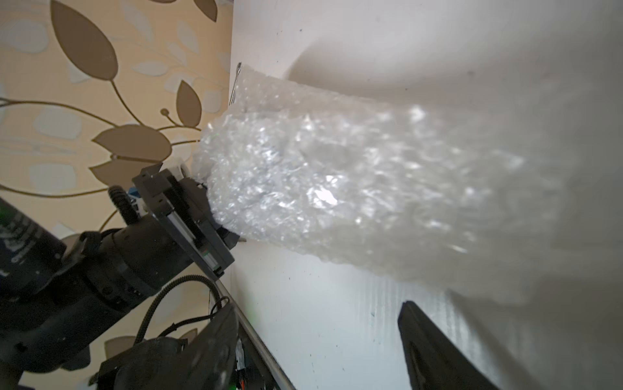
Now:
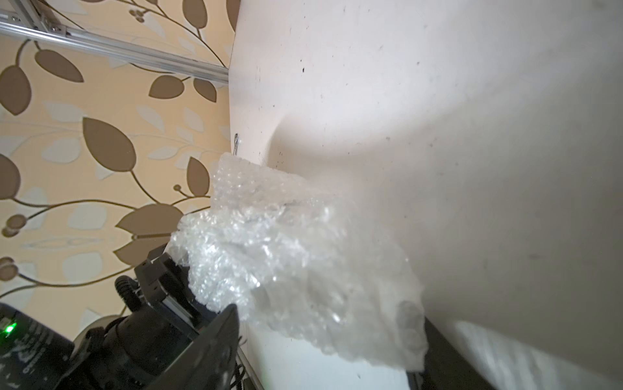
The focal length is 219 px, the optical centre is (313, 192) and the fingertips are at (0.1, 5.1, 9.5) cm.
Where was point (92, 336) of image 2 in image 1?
[88, 239]
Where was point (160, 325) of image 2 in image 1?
[161, 241]
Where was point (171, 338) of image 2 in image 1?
[172, 256]
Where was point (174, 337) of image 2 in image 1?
[176, 256]
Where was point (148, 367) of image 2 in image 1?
[148, 279]
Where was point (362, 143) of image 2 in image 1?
[429, 78]
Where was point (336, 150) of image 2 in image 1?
[388, 85]
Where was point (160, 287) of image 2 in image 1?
[166, 200]
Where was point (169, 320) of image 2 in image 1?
[173, 236]
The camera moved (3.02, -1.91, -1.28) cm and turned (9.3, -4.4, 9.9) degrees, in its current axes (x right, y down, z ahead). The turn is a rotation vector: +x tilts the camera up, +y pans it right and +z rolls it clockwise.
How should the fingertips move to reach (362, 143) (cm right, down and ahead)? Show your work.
Match in image 1: (429, 78)
Lens distortion: small
Without the rotation = (429, 78) rotated by (-9.3, 4.4, -9.9) degrees = (424, 98)
Parallax in x = 424 − 362 = 62 px
Pixels from centre = 424 − 313 = 111 px
Depth = (focal length × move right − pixels from centre × move ahead) / parallax = (219 × 3.02 − 111 × (-1.28)) / 62 = (661.38 − (-142.08)) / 62 = 803.46 / 62 = 13.0 cm
Right of the camera ≈ 2.9 cm
Down from the camera ≈ -2.7 cm
Offset = (right, down, depth) − fingertips = (2.9, -2.7, 13.0) − (0.1, 5.1, 9.5) = (2.8, -7.8, 3.5) cm
Would closing now pinch that exact spot? no
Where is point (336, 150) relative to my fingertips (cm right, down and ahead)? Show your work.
Match in image 1: (388, 85)
Lens distortion: small
Without the rotation = (388, 85) rotated by (-9.3, 4.4, -9.9) degrees = (386, 112)
Parallax in x = 386 − 336 = 50 px
Pixels from centre = 386 − 313 = 73 px
Depth = (focal length × move right − pixels from centre × move ahead) / parallax = (219 × 3.02 − 73 × (-1.28)) / 50 = (661.38 − (-93.44)) / 50 = 754.82 / 50 = 15.1 cm
Right of the camera ≈ 1.6 cm
Down from the camera ≈ -2.7 cm
Offset = (right, down, depth) − fingertips = (1.6, -2.7, 15.1) − (0.1, 5.1, 9.5) = (1.5, -7.8, 5.6) cm
Would closing now pinch that exact spot? no
